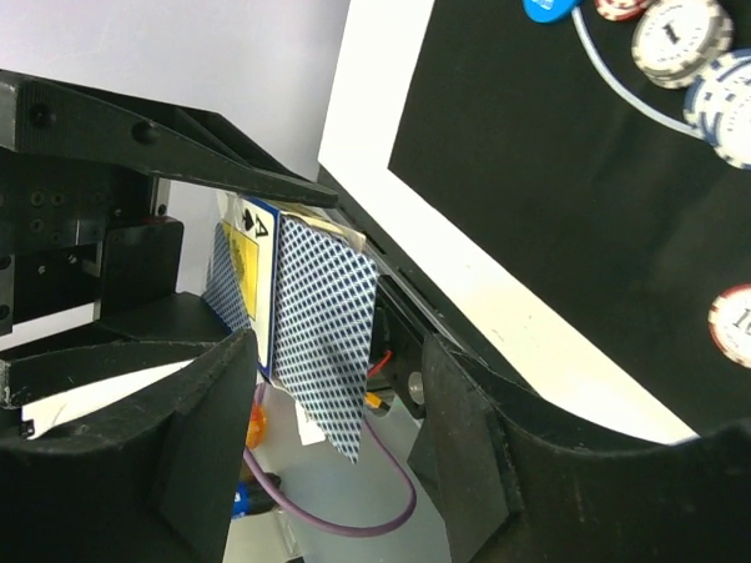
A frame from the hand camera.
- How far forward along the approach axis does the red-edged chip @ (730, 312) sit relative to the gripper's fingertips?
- Approximately 2.2 inches.
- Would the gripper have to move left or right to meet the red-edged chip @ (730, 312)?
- Right.
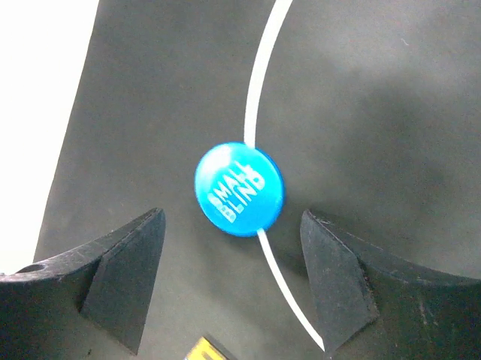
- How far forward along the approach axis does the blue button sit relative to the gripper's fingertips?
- Approximately 0.6 inches.
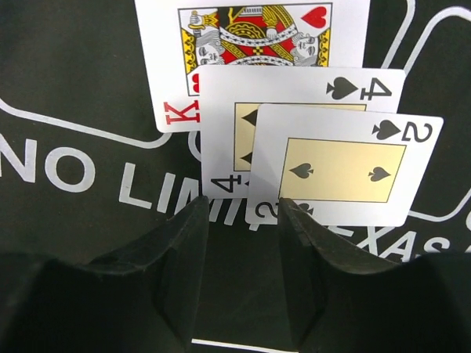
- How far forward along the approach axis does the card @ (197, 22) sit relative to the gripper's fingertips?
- Approximately 1.3 inches.
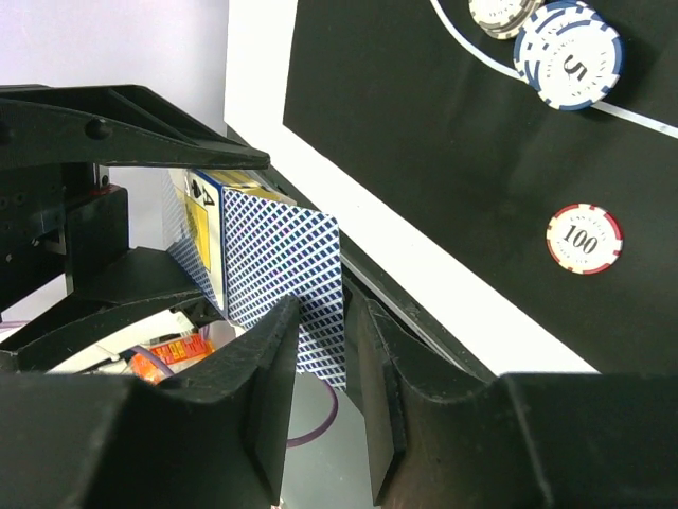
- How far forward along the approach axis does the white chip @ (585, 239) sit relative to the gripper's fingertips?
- Approximately 2.9 inches.
